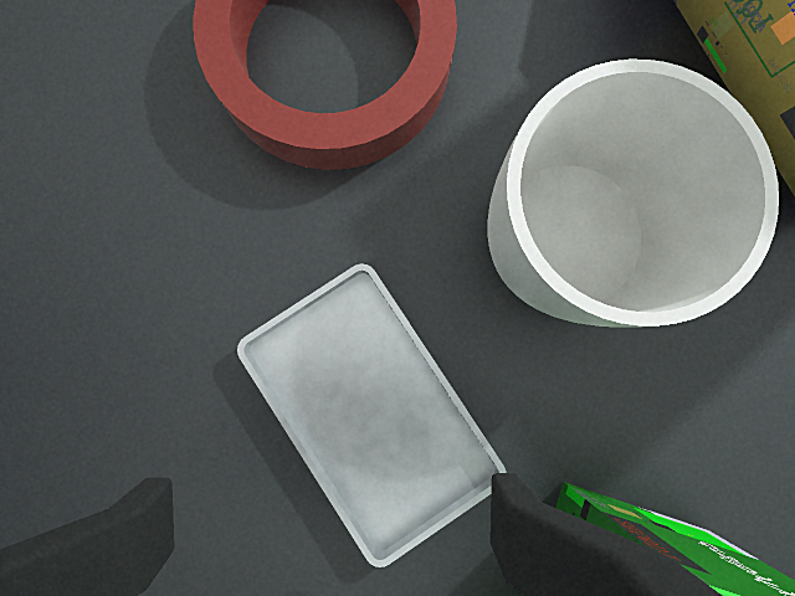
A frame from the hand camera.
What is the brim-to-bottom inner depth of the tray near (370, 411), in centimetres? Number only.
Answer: 1
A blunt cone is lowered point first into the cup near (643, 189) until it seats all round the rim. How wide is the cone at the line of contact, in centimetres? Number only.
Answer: 7
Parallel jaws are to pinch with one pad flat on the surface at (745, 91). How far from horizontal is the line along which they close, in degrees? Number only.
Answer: 12
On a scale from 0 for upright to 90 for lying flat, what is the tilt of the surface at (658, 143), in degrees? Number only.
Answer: 5
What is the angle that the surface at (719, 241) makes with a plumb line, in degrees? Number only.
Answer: 3
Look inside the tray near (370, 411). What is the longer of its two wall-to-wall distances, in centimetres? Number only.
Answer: 10
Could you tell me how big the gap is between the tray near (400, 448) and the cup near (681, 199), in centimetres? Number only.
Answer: 4
